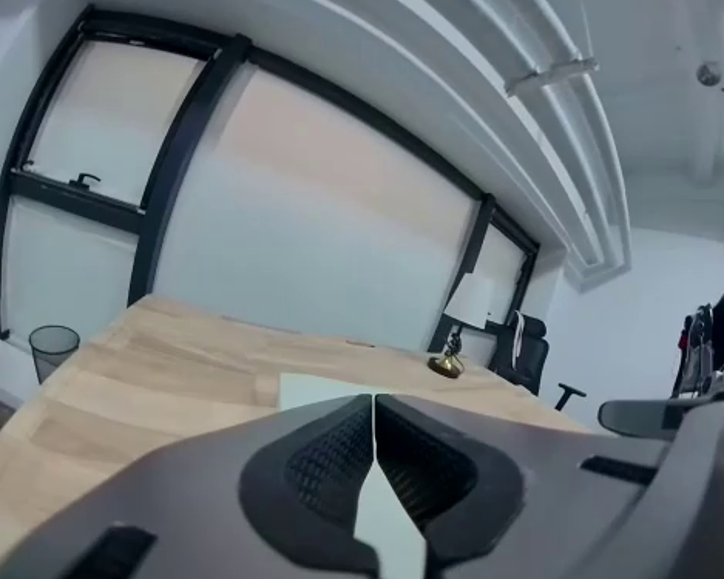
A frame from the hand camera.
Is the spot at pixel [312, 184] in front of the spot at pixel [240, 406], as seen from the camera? No.
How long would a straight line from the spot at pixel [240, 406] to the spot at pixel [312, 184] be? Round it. 92 cm.
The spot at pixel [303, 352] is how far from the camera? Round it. 58 cm.
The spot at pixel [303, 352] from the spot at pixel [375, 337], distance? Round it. 75 cm.
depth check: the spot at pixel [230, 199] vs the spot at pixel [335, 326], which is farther The spot at pixel [335, 326].
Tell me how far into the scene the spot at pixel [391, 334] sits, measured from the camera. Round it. 133 cm.
